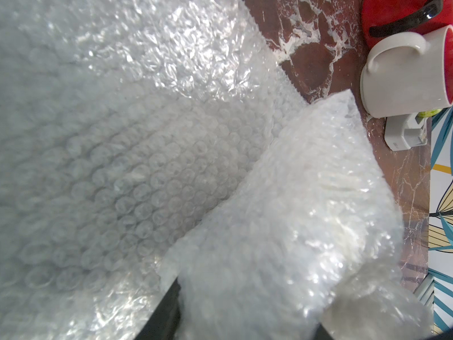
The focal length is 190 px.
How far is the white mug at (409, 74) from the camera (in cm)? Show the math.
Actual size ≈ 9.4 cm
Edge pixels: (403, 32), (415, 112)
Apparent size = sqrt((415 - 403)^2 + (112 - 32)^2) = 81 px
Depth = focal length * actual size / apparent size = 190 * 9.4 / 81 = 22.0 cm
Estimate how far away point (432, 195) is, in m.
0.532
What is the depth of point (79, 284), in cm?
10.1
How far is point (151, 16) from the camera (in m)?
0.112
